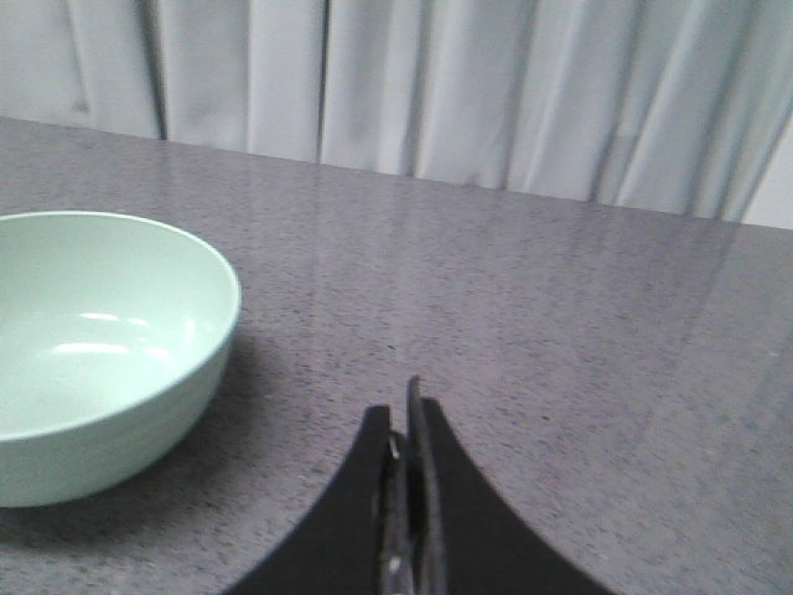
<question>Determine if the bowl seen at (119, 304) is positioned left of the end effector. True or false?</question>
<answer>True.</answer>
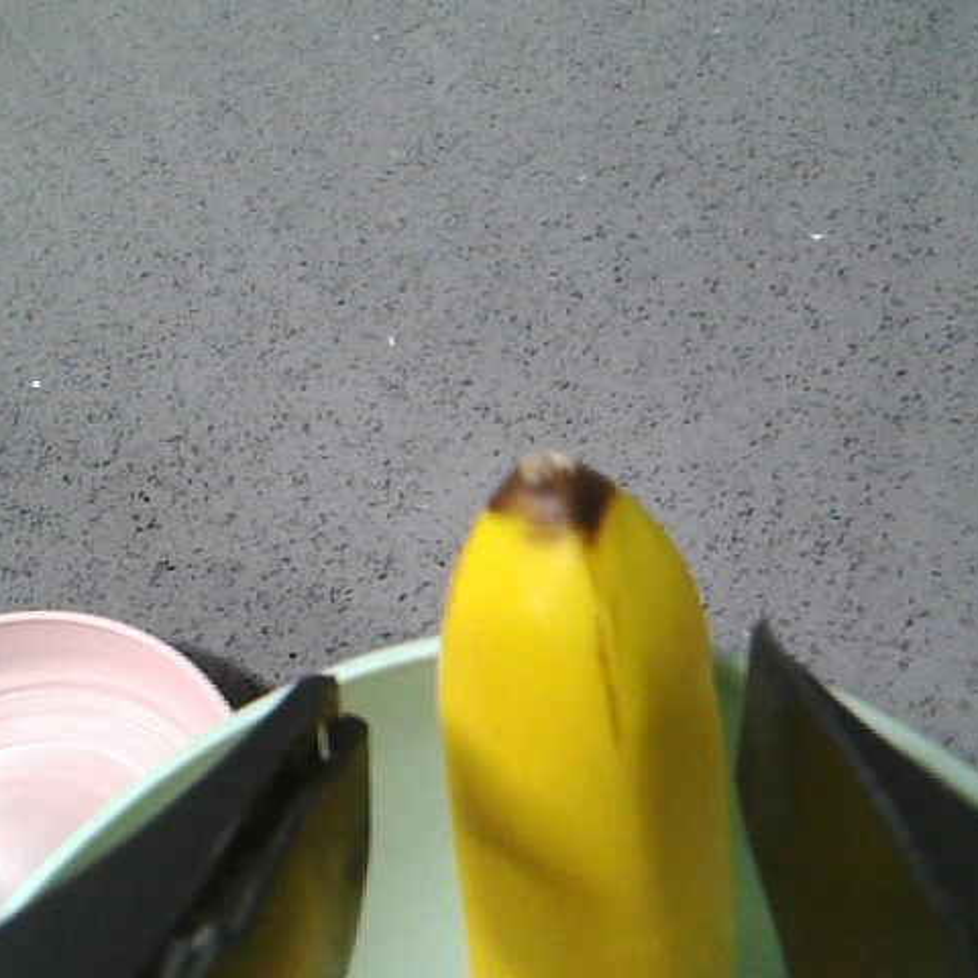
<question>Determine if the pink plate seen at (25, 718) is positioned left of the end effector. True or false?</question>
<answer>True.</answer>
